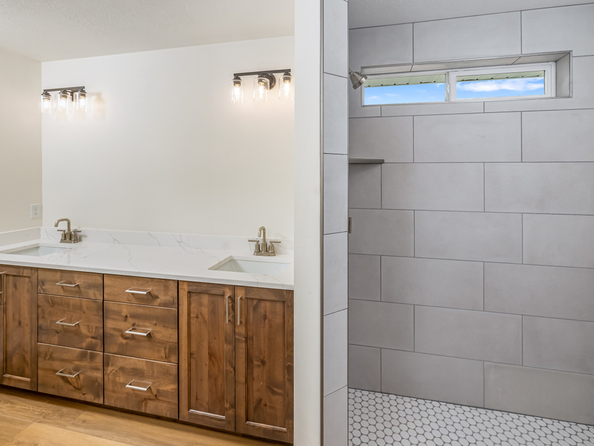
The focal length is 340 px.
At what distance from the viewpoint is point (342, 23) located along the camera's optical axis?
1478 millimetres

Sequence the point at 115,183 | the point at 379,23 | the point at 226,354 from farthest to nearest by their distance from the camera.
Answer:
the point at 115,183
the point at 379,23
the point at 226,354

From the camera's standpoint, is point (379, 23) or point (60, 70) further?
point (60, 70)

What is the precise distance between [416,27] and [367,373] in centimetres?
218

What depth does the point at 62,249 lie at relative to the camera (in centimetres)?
259

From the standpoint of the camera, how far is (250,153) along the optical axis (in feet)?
7.78

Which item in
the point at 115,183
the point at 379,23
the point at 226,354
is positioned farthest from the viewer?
the point at 115,183

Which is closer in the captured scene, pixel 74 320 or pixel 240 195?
pixel 74 320

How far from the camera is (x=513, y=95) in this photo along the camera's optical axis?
2040 mm

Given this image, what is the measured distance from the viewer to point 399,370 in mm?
2198

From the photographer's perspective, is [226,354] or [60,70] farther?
[60,70]

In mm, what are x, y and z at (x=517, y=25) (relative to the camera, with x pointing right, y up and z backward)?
(1243, 1114, -1933)

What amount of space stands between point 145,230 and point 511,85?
2.64 metres

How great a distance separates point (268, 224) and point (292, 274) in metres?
0.61

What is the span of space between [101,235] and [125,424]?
1.39 m

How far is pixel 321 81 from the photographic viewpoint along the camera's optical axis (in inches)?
57.0

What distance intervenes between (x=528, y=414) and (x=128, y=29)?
337 centimetres

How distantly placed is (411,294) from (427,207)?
554 mm

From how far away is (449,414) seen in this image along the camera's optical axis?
6.65 ft

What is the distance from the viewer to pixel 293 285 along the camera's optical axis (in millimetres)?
1641

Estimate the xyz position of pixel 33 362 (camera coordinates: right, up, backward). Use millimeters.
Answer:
(-1561, -827, -2052)

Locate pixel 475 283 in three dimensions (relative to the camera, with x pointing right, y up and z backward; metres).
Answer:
(1.08, -0.36, -2.07)

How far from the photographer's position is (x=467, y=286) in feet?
6.84
